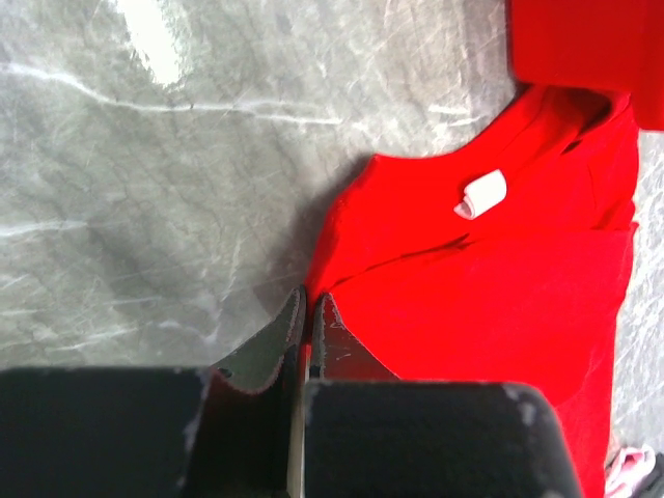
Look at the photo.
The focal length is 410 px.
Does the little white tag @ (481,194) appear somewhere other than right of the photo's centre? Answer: no
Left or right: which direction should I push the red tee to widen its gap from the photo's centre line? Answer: right
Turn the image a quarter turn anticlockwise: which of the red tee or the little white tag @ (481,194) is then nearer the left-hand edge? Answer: the little white tag
